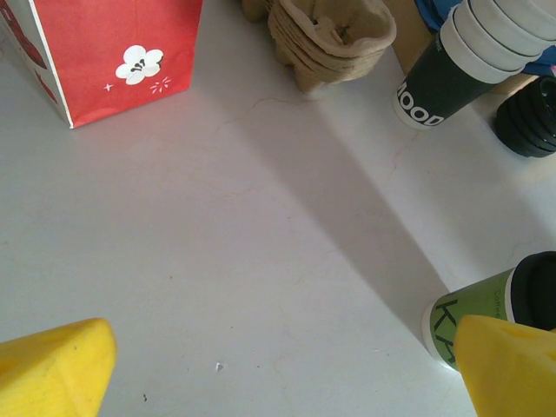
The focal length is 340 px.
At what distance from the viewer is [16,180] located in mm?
243

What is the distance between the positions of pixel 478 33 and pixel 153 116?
0.290 metres

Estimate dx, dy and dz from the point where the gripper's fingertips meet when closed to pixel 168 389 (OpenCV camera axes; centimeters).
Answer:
(-7.4, 8.4, 12.9)

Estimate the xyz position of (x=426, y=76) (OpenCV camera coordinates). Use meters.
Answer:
(0.152, -0.135, 0.348)

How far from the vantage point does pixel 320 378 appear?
255 millimetres

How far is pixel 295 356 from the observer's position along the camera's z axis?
256 millimetres

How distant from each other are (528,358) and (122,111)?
12.21 inches

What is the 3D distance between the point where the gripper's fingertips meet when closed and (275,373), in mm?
176

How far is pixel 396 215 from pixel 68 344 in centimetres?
31.3

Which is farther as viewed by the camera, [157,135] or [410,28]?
[410,28]

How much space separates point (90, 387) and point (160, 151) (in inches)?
9.07

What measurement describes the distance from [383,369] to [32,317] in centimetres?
25.5

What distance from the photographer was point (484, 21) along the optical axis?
0.929ft

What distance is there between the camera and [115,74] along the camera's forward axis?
0.794 feet

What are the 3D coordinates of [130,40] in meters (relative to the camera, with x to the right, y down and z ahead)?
(-0.098, -0.111, 0.225)

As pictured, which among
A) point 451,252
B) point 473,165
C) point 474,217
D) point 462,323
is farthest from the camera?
point 473,165

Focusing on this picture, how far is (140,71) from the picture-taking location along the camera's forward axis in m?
0.254

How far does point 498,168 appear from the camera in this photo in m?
0.421

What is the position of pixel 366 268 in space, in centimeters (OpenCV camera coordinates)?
(7.9, 5.4, 30.6)

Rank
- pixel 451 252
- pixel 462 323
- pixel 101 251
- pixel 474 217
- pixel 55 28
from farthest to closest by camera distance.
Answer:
pixel 474 217, pixel 451 252, pixel 101 251, pixel 55 28, pixel 462 323

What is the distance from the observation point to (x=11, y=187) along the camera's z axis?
24.0 centimetres

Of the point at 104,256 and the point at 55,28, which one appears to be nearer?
the point at 55,28

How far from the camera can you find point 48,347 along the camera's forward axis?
0.074m

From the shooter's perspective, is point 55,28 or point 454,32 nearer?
point 55,28

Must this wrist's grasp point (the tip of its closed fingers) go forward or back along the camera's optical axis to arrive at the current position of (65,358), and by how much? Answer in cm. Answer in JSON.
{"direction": "back", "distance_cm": 1.9}

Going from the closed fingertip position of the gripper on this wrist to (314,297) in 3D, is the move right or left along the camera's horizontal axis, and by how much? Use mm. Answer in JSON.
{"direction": "right", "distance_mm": 28}

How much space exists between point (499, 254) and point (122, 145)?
0.390 meters
